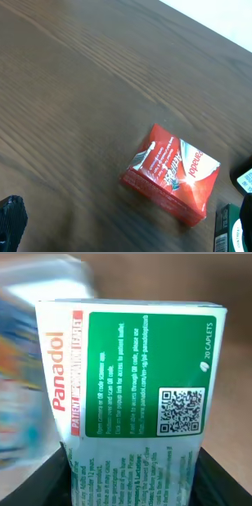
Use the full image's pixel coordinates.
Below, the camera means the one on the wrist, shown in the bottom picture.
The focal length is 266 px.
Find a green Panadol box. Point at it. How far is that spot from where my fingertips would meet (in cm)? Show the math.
Where the fingertips would meet: at (130, 465), depth ~ 9.5 cm
Green Panadol box: at (133, 369), depth ~ 7.0 cm
Ahead = object depth - fingertip depth = 7.0 - 9.5 = -2.5 cm
Right of the fingertips ~ 0.1 cm
Down from the fingertips ~ -3.4 cm
Distance = sqrt(ahead**2 + right**2 + down**2) = sqrt((-2.5)**2 + 0.1**2 + (-3.4)**2) = 4.2 cm
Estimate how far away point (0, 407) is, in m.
0.25
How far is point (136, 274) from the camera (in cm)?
34.7
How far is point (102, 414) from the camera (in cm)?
7.2
